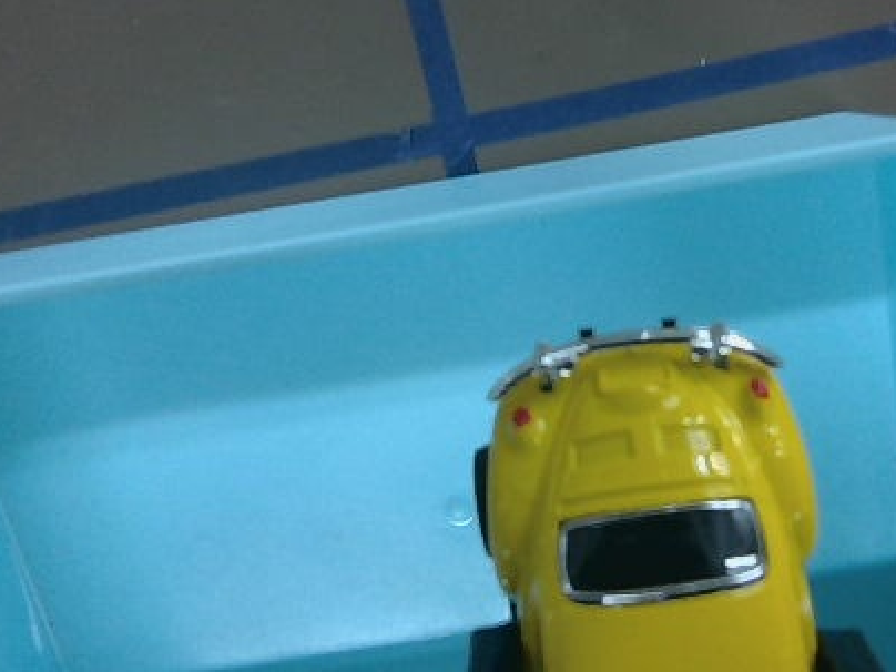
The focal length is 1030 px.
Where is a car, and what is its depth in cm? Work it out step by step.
Pixel: (648, 517)
Endpoints: (511, 600), (805, 581)
Size in the image = √((805 − 511)² + (600 − 581)²) = 295 px
Real size ≈ 3.9 cm
Depth = focal length × real size / size in the image = 1030 × 3.9 / 295 = 13.6 cm
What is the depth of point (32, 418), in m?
0.321
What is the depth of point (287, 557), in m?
0.338
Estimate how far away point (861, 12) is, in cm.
29.1
